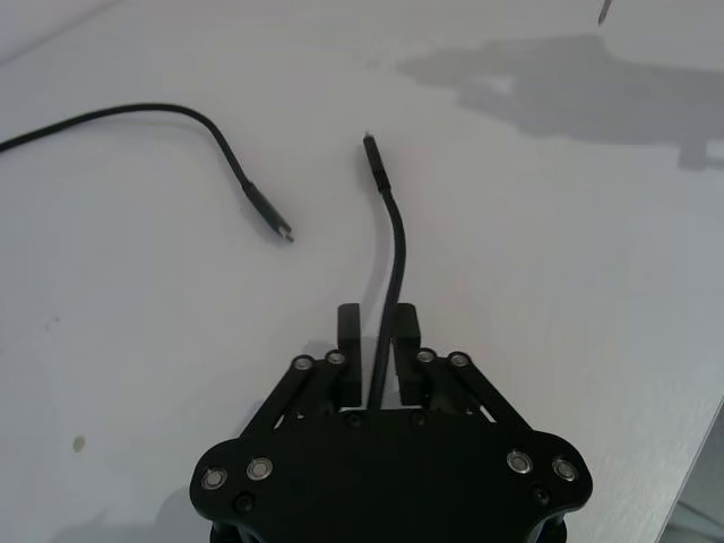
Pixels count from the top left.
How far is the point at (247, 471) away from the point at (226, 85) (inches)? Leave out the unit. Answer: 10.8
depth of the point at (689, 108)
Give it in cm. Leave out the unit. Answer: 24.0
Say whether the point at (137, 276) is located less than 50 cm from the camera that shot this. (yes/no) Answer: yes
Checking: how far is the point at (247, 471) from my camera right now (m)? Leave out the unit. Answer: 0.096
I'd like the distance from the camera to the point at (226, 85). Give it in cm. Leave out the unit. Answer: 30.1
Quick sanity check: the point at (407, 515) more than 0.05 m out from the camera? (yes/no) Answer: yes
